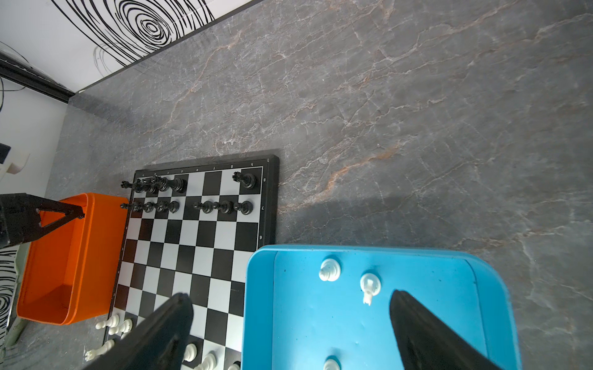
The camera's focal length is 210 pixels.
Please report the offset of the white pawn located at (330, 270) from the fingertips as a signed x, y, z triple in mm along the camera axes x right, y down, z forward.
(38, 24, 96)
